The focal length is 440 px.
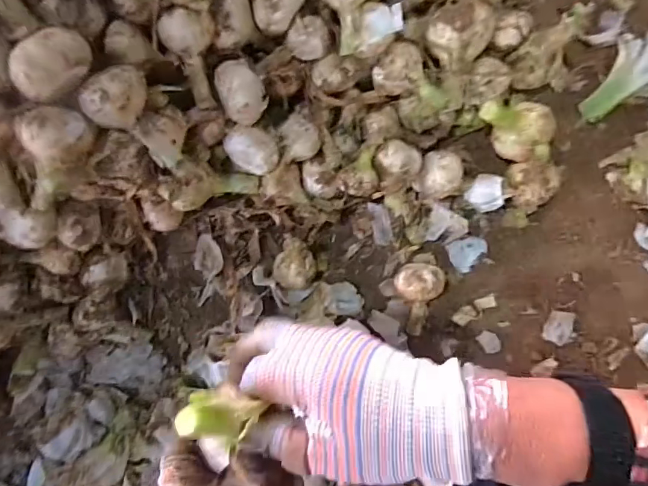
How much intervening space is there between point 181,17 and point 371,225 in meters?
0.298

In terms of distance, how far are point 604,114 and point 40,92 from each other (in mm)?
570

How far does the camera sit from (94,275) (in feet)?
1.578

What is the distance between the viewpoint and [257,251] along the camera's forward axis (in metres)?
0.524

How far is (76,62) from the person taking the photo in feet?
1.125

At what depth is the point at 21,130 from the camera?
1.132 feet

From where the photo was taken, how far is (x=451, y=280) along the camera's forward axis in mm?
531

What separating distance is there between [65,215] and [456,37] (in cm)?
43.2

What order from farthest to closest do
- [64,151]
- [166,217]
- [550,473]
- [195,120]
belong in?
[166,217]
[195,120]
[64,151]
[550,473]

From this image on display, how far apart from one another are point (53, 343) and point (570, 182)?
0.623 m

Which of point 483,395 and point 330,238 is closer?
point 483,395

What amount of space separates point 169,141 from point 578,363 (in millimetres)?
500

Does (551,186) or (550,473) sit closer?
(550,473)

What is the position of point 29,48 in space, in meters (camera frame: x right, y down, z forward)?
(-0.218, -0.144, 0.316)

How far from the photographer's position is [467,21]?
1.499 feet

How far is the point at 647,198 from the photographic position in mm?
515

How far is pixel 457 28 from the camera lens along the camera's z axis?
1.503 ft

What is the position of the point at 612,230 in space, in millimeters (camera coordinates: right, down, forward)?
(327, -15, 528)

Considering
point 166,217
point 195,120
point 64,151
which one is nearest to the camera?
point 64,151

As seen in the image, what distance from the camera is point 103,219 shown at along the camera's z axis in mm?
473

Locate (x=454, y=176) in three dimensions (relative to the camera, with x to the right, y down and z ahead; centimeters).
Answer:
(14.0, -7.1, 49.0)

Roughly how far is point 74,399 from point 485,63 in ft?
1.996

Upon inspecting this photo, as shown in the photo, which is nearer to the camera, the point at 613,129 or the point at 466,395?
the point at 466,395
